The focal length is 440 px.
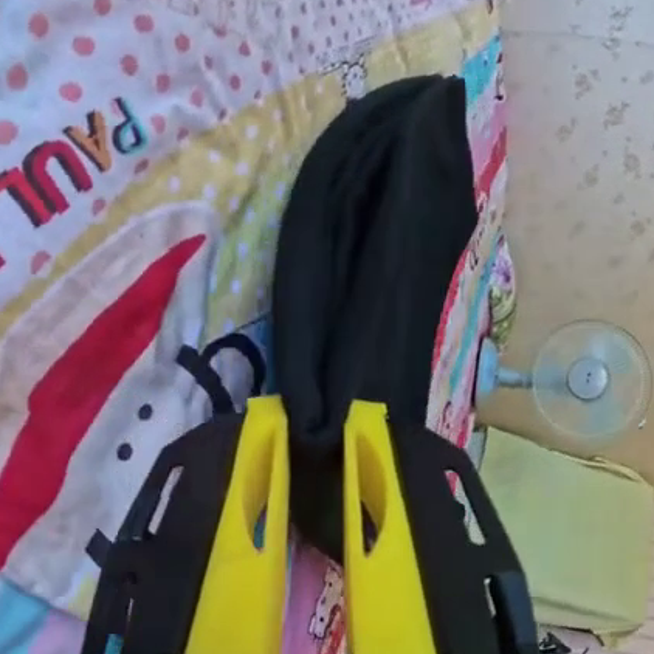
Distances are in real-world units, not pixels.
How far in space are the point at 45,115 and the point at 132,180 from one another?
0.045 meters

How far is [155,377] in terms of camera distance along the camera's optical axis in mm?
182

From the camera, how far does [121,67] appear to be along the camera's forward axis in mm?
149

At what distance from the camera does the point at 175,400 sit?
19.2cm

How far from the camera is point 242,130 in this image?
22.3cm

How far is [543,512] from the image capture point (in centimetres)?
201.2

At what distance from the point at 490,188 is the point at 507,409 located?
4.750 ft

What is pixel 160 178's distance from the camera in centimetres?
17.8

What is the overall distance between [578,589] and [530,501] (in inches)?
21.07

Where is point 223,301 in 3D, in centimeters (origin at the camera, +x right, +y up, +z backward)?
(-5.4, 1.4, -23.1)

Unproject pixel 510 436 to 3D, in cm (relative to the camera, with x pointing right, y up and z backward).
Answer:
(105.4, -59.0, -232.7)

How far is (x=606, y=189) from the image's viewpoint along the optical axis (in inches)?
50.86

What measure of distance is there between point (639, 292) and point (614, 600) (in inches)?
59.77

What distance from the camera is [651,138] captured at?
43.57 inches

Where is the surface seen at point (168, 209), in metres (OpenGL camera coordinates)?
(-0.068, 0.052, -0.184)

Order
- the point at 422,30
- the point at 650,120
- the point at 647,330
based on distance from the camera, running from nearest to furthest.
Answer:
the point at 422,30 → the point at 650,120 → the point at 647,330

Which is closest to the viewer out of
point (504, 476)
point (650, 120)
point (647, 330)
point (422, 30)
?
point (422, 30)

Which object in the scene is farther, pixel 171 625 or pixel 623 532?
pixel 623 532

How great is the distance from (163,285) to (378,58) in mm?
324

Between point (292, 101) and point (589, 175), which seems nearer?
point (292, 101)

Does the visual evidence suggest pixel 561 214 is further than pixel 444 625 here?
Yes

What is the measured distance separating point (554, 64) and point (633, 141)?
340 mm

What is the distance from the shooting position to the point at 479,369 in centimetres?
142.3
